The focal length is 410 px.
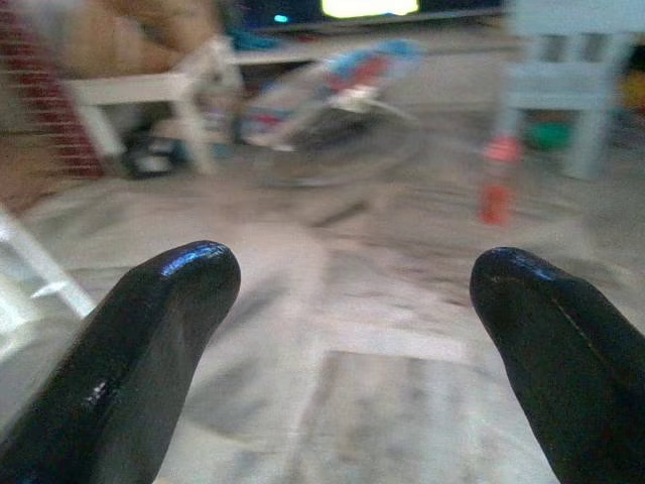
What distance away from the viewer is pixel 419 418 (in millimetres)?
814

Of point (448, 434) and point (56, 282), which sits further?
point (56, 282)

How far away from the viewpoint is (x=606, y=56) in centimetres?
107.7

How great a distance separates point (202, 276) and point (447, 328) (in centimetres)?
93.7

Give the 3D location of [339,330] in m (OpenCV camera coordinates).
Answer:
(0.033, 0.210, 0.983)

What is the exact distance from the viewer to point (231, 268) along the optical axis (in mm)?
97

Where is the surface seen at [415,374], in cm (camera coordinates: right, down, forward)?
(19.3, 28.3, 87.7)

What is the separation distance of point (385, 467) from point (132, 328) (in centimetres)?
82.1

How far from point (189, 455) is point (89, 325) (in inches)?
35.06

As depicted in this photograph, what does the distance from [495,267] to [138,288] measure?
7.3 centimetres

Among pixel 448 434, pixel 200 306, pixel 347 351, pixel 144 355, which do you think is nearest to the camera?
pixel 144 355

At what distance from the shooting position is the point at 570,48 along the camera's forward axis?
1.087 metres

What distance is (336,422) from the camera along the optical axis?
82.8 cm

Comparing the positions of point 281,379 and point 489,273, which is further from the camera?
point 281,379

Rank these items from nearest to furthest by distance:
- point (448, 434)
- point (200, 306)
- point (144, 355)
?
1. point (144, 355)
2. point (200, 306)
3. point (448, 434)

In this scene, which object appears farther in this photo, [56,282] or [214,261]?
[56,282]

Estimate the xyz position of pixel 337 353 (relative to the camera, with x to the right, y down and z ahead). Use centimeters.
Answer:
(2.7, 25.3, 93.6)

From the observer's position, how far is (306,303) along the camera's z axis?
41.70 inches

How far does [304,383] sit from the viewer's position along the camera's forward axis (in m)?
0.895

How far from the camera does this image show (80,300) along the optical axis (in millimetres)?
1015

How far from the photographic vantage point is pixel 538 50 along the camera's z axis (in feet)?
3.641

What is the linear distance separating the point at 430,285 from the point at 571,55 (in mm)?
738

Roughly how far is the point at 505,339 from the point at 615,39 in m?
1.290
